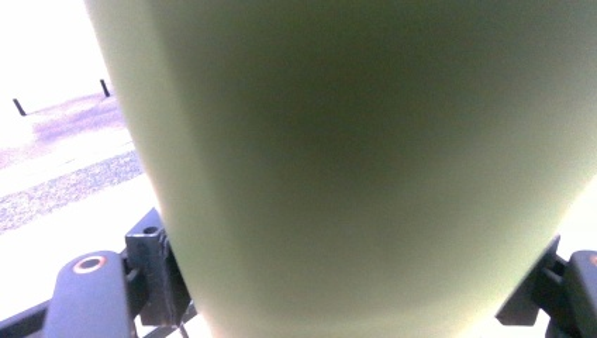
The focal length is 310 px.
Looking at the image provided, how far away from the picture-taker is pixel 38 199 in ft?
3.869

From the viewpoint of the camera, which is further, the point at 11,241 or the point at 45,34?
the point at 45,34

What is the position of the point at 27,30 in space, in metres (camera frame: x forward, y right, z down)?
(1.201, -1.071, -0.549)

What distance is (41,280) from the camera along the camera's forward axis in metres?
0.239

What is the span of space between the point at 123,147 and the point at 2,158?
0.506 meters

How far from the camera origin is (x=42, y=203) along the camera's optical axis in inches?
45.72

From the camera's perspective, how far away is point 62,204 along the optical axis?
115.6 cm

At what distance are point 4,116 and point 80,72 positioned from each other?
2.108ft

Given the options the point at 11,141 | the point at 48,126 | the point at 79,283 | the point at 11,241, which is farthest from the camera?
the point at 48,126

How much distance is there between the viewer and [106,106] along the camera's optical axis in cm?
178.2

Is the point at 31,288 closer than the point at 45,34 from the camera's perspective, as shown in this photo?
Yes

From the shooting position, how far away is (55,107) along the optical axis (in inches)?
68.69

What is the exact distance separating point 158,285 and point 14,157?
1827mm

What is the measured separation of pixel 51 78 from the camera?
1.364m

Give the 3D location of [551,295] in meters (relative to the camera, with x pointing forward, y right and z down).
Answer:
(0.067, 0.056, 0.028)

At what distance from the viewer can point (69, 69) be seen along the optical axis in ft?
4.500

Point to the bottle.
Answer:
(352,169)

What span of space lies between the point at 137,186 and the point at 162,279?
29.5 centimetres
